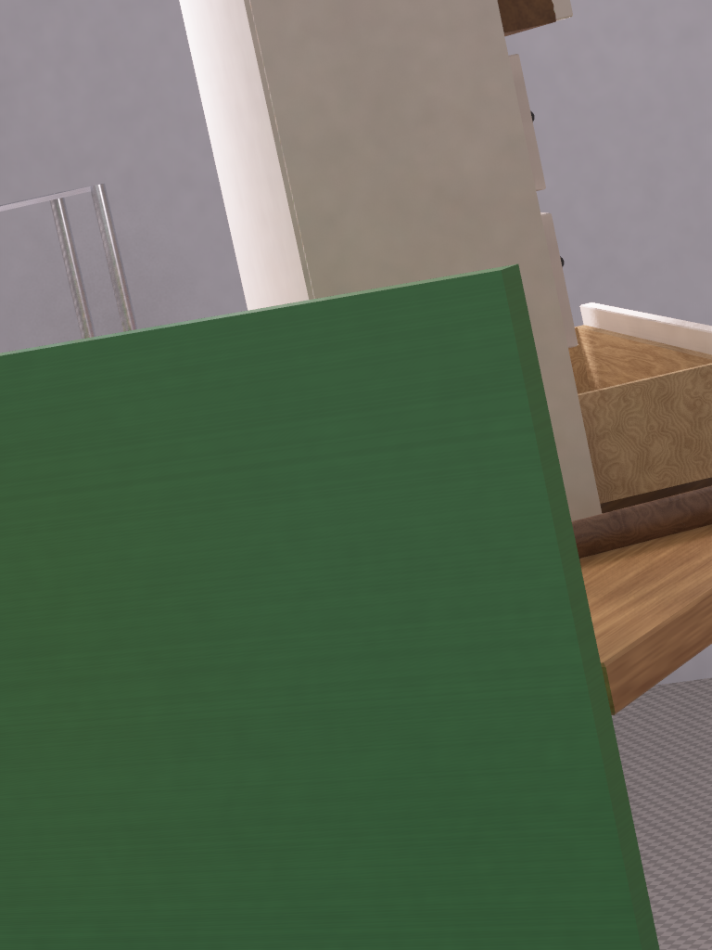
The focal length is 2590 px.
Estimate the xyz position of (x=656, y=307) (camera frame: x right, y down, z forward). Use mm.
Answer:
(562, -312, 4835)

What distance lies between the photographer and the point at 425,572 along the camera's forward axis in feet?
4.592

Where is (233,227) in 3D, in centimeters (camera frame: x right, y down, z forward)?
(-10.5, -21.1, 221.6)

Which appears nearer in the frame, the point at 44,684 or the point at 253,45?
the point at 44,684

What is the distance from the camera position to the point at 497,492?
53.77 inches

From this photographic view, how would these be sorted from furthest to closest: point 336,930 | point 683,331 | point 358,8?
point 683,331 → point 358,8 → point 336,930

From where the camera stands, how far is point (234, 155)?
2059 millimetres

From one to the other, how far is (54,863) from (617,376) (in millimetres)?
777

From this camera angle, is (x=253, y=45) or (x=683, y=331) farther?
(x=683, y=331)

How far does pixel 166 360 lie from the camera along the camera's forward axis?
1454 millimetres

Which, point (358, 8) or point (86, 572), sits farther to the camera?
point (358, 8)

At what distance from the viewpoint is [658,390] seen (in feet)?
5.988

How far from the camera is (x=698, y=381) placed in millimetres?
1828

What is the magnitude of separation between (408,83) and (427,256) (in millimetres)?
118

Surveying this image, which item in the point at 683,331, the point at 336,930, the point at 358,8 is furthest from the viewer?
the point at 683,331

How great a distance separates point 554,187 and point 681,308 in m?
0.328

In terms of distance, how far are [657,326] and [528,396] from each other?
0.698 metres

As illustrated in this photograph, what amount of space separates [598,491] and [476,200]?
225mm

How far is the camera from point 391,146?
69.19 inches

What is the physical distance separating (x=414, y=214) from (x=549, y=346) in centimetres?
13.1

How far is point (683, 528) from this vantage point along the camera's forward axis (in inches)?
67.70

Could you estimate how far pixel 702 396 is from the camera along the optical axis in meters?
1.830

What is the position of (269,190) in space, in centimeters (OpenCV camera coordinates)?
(-6.2, -20.4, 185.8)
